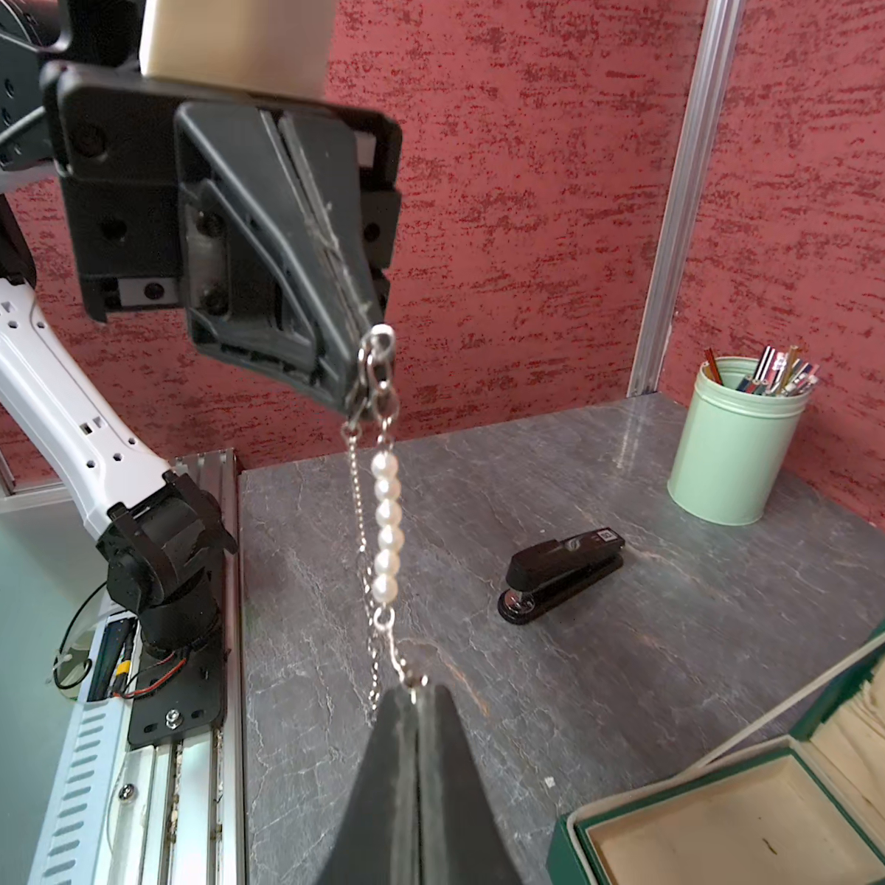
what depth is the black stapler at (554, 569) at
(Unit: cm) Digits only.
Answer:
46.9
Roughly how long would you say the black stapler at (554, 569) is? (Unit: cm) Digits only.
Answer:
14.2
